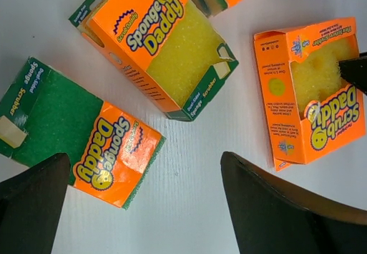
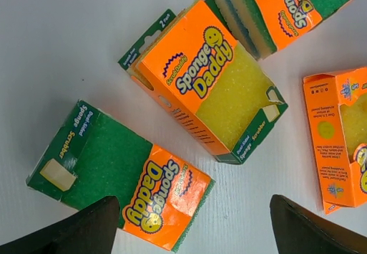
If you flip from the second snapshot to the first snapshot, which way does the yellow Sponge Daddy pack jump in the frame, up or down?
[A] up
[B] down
[A] up

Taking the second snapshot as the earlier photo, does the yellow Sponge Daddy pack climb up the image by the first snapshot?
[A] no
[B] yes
[B] yes

